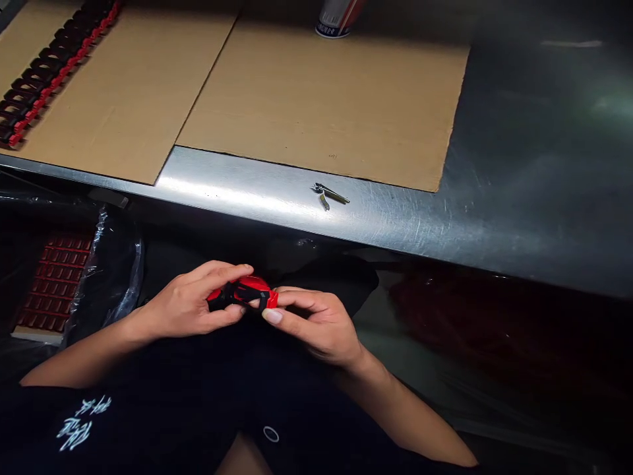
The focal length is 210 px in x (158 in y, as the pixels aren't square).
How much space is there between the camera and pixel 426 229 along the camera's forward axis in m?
0.400

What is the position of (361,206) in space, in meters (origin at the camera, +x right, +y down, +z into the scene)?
(0.059, -0.062, 0.369)

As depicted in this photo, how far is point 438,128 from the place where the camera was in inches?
17.10

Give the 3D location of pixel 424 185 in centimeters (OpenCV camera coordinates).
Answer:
(14.3, -10.3, 40.8)

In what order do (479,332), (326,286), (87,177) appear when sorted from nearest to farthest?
(87,177) < (326,286) < (479,332)

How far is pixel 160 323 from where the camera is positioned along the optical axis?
17.2 centimetres

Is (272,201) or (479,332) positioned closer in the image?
(272,201)

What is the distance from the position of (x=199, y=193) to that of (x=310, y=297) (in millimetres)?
237

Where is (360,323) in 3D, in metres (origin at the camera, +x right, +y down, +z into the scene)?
(0.193, 0.583, 1.300)

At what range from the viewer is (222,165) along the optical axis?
29.6cm

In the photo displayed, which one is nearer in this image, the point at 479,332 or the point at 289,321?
the point at 289,321

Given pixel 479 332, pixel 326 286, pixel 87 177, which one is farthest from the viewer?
pixel 479 332

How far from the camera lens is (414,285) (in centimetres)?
126.2

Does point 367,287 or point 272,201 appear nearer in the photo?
point 272,201

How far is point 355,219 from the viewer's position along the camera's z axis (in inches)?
14.23

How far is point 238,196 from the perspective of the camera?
0.300 meters

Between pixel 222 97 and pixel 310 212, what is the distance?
29.4 cm

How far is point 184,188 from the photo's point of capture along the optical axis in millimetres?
269

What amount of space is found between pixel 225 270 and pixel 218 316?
2.49 inches

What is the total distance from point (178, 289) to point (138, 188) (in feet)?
0.732

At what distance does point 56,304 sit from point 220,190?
75.4 centimetres

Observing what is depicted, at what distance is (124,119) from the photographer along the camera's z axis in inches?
9.41

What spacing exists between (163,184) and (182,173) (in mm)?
39
